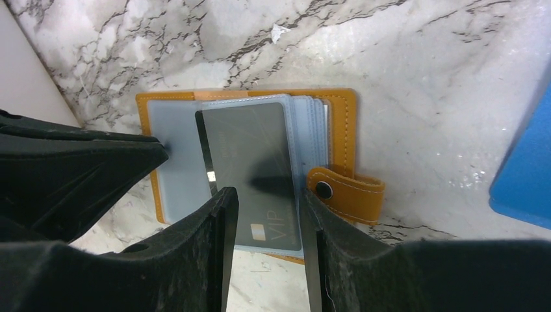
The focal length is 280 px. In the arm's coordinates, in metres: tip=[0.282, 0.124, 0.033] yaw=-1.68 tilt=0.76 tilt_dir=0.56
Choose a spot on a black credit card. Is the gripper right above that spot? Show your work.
Black credit card: at (242, 131)
Where the gripper would land: (277, 186)
Error right in the picture ≈ -0.022 m
Error up in the picture ≈ 0.029 m
Picture right, in the arm's axes = (cos(yaw), sin(yaw)) = (cos(-1.68), sin(-1.68)) = (-0.109, -0.994)
Picture up, in the arm's axes = (-sin(yaw), cos(yaw)) = (0.994, -0.109)
Move = error right · picture right + error up · picture up = -0.022 · (-0.109, -0.994) + 0.029 · (0.994, -0.109) = (0.031, 0.019) m
New position = tip + move = (0.282, 0.124) + (0.031, 0.019) = (0.313, 0.143) m
Distance to move = √(0.031² + 0.019²) = 0.036 m
Lined up (within 0.02 m)? 0.036 ≥ 0.02, so no
